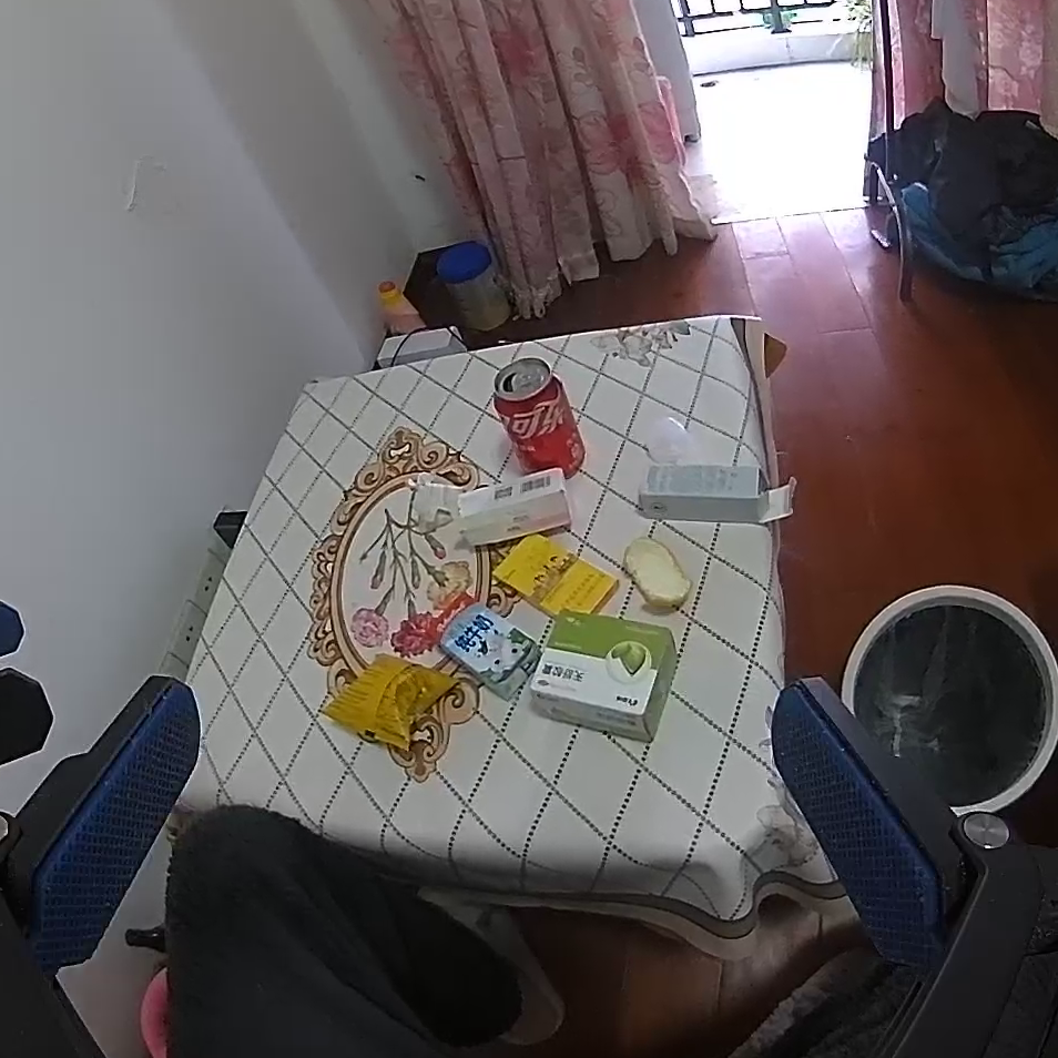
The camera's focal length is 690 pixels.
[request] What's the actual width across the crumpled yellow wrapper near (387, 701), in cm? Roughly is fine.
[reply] 6
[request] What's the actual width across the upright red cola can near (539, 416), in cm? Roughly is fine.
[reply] 6
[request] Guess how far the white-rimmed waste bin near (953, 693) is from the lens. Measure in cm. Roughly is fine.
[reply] 64
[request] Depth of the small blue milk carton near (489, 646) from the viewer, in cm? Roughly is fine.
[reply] 51
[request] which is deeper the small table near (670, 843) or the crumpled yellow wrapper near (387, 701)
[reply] crumpled yellow wrapper
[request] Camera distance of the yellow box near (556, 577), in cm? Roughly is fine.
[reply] 55
